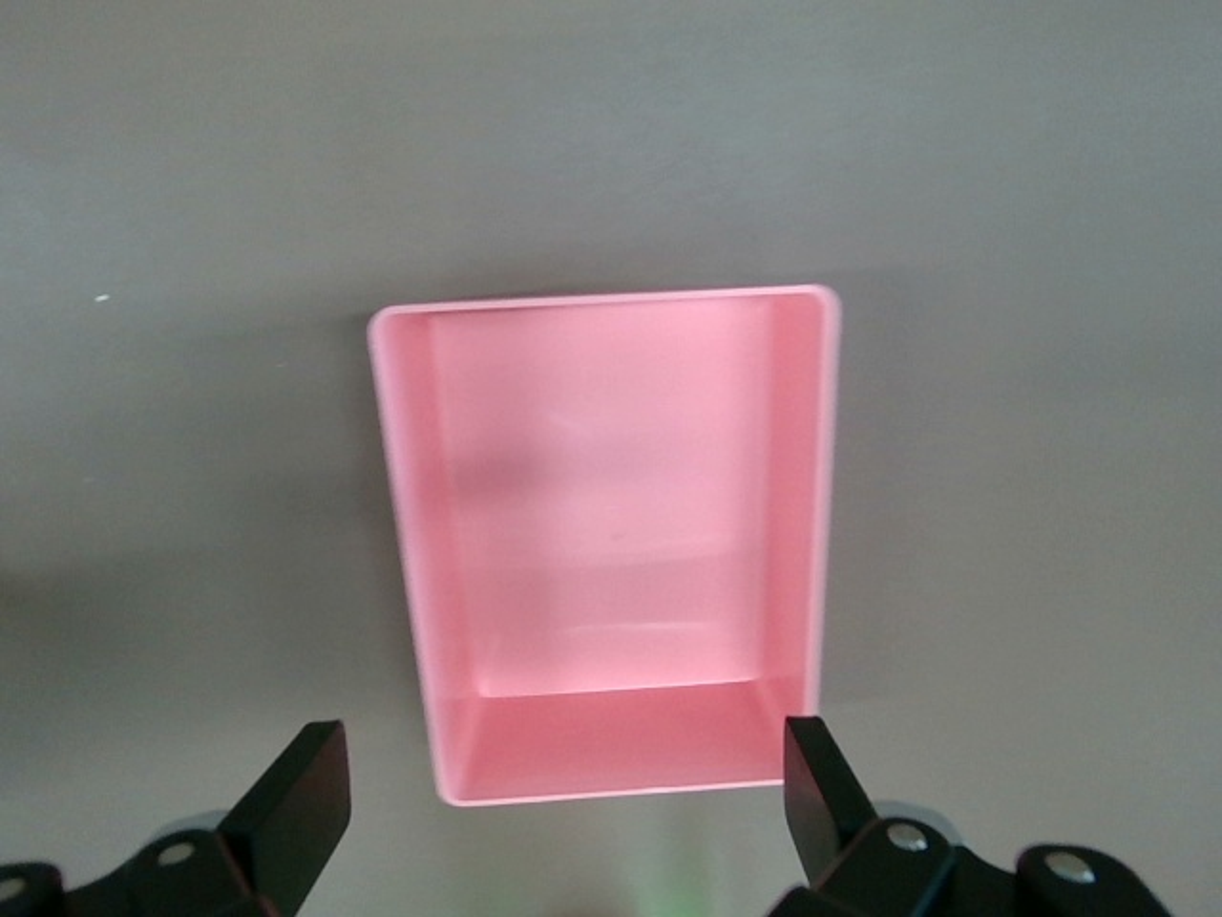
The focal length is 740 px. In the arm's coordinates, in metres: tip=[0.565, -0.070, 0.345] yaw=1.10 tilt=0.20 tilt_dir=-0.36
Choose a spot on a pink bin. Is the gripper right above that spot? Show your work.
Pink bin: at (608, 325)
Spot straight below the gripper: (581, 391)
Offset right in the picture ≈ 0.018 m
Offset up in the picture ≈ 0.043 m
Picture right, in the arm's axes = (cos(yaw), sin(yaw)) = (cos(1.10), sin(1.10)) = (0.454, 0.891)
Picture up, in the arm's axes = (-sin(yaw), cos(yaw)) = (-0.891, 0.454)
Move = offset right × picture right + offset up × picture up = 0.018 × (0.454, 0.891) + 0.043 × (-0.891, 0.454) = (-0.030, 0.036) m
Target = tip + move = (0.565, -0.070) + (-0.030, 0.036) = (0.535, -0.034) m
Distance to move = √((-0.030)² + 0.036²) = 0.047 m
Lined up (within 0.02 m)? 0.047 ≥ 0.02, so no
